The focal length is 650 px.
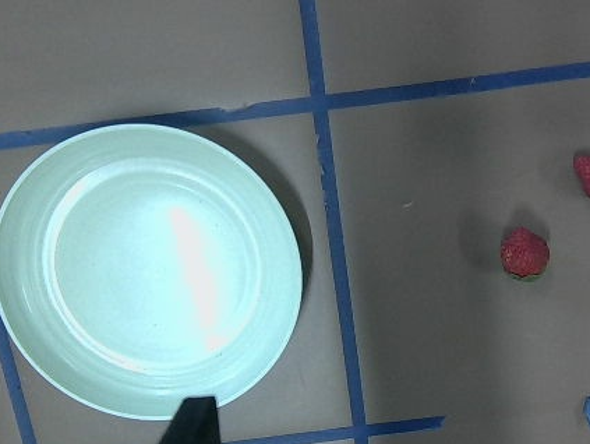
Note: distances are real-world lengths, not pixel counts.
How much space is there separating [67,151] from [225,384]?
0.18 meters

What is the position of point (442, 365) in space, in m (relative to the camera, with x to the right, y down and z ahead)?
(0.106, 0.103, 0.457)

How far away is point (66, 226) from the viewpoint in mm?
445

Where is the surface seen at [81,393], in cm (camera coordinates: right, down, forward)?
(-14.4, 11.7, 45.7)

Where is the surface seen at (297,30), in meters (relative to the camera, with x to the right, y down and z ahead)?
(0.002, -0.120, 0.418)

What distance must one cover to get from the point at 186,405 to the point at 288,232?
0.29 meters

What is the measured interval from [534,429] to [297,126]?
0.28m

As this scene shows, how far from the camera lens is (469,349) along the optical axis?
453 millimetres

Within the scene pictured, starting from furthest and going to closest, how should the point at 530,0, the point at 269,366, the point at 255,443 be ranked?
the point at 255,443 > the point at 269,366 > the point at 530,0

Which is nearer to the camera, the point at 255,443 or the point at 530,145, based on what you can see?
the point at 530,145

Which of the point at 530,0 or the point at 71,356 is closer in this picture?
the point at 530,0

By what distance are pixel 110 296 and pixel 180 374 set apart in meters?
0.07

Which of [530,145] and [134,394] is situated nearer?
[530,145]

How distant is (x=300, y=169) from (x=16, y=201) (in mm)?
179

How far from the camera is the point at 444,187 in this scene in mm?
431

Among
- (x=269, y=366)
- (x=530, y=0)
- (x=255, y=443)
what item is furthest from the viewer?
(x=255, y=443)

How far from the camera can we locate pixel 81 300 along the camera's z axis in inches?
17.95

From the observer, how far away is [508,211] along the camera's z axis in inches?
16.98

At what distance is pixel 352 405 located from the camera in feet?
1.53

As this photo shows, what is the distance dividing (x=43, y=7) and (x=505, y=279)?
345 millimetres

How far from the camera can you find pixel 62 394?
1.573 feet

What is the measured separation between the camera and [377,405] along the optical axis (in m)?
0.47

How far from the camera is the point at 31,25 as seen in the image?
1.409ft
